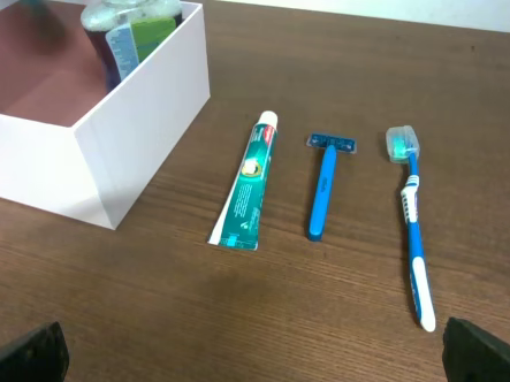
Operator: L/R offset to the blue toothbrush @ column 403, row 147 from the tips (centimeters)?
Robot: Right 13.6 centimeters.
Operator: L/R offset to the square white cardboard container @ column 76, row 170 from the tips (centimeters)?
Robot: Left 10.7 centimeters.
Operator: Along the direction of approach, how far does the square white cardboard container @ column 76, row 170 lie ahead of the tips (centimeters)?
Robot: 14.8 centimeters.
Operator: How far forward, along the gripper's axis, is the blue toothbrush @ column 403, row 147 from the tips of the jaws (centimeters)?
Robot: 24.5 centimeters.
